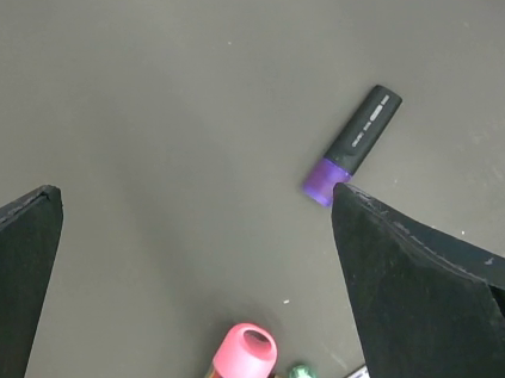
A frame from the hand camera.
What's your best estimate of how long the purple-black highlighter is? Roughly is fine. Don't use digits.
four inches
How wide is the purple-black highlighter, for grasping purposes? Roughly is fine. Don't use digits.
one inch
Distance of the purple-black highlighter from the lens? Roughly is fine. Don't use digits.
fourteen inches
